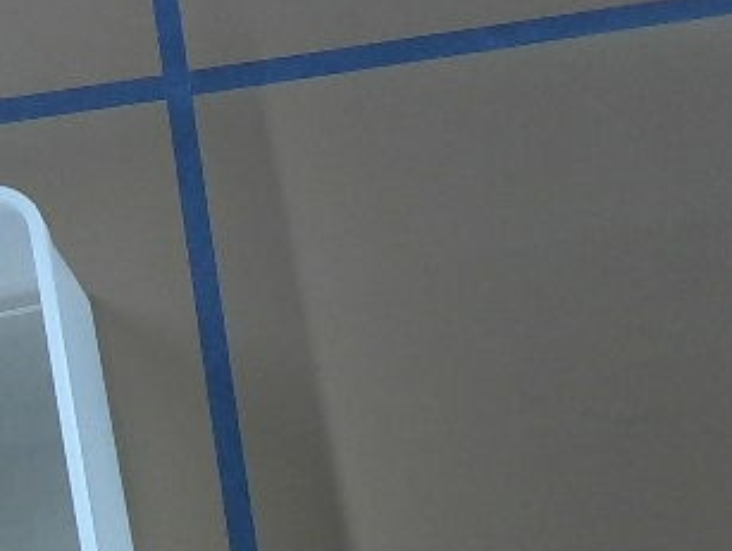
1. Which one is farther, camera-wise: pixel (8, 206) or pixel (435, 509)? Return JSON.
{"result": "pixel (435, 509)"}
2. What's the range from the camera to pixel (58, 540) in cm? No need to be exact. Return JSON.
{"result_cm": 39}
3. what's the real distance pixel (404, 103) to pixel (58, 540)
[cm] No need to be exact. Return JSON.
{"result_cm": 21}
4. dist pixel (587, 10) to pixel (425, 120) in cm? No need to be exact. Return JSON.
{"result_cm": 8}
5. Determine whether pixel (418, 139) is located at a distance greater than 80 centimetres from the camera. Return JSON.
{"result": false}
